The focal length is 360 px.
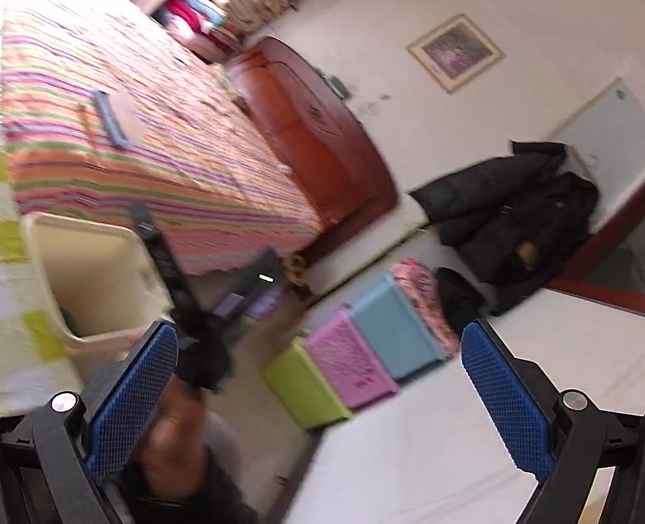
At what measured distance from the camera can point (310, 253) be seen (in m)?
2.471

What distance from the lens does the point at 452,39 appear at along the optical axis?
2255 millimetres

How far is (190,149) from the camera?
986mm

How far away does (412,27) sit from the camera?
2317 mm

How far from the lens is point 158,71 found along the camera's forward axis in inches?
44.22

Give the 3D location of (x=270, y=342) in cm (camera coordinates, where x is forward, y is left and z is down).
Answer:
(183.5, 26.5, 41.9)

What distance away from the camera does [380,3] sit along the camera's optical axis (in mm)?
2356

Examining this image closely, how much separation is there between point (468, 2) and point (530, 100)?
38.93 inches

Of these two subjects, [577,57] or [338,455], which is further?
[577,57]

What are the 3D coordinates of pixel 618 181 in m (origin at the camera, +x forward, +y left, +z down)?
(1.346, -1.507, -0.363)

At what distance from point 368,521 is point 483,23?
311.1 centimetres

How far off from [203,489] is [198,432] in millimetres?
62

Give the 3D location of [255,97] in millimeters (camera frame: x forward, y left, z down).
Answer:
(2416, 490, -1196)

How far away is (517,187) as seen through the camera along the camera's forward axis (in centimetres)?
135.3

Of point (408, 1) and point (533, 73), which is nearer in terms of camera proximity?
point (533, 73)

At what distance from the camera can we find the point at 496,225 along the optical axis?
1370mm

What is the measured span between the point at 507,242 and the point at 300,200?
123.7 centimetres

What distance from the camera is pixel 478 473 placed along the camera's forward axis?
0.619m

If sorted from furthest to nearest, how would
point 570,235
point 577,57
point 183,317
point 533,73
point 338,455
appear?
point 533,73 → point 577,57 → point 570,235 → point 338,455 → point 183,317

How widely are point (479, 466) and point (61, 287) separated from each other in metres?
0.865

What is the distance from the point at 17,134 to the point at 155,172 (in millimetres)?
348

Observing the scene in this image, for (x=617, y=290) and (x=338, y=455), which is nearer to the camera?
(x=617, y=290)

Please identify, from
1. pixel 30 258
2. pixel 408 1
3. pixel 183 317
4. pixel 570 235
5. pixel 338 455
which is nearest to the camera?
pixel 183 317
